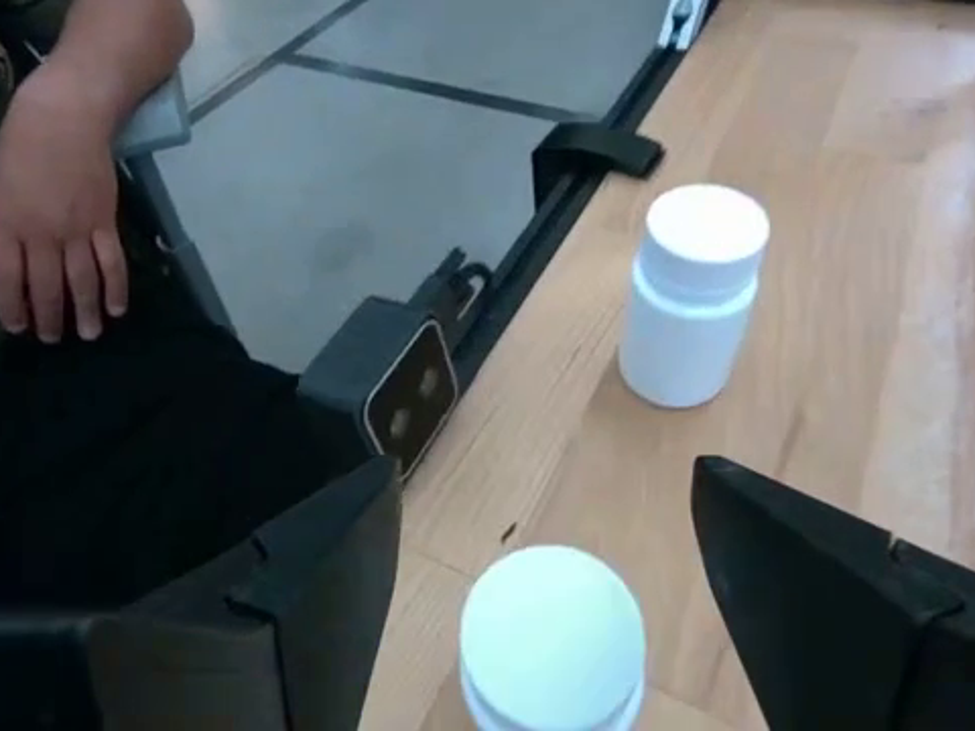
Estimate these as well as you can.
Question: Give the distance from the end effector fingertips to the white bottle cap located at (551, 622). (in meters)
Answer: 0.033 m

